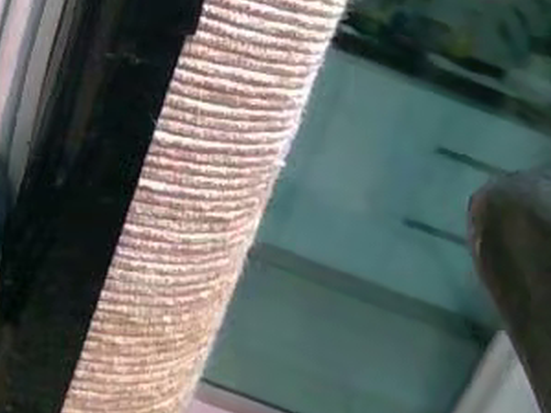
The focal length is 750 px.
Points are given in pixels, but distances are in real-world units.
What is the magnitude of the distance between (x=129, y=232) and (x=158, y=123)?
1.4 cm

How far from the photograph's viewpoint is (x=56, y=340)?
92 millimetres

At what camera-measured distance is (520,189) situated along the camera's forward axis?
9.8 centimetres

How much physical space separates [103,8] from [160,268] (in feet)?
0.11

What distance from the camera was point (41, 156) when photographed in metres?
0.09

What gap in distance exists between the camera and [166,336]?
0.324 ft

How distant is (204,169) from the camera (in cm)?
8.8

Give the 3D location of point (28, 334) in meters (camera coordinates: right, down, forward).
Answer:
(-0.030, 0.016, 0.092)

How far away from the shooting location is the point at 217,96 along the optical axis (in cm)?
8.3

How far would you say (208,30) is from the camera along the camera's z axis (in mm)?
79

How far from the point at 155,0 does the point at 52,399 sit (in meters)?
0.05

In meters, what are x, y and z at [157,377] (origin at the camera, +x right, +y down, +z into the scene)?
(-0.016, 0.022, 0.101)

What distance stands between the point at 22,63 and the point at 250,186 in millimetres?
31

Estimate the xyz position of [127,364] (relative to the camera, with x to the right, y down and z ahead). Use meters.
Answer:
(-0.019, 0.020, 0.097)

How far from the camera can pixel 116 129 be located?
0.269ft

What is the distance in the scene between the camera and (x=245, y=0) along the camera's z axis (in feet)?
0.26
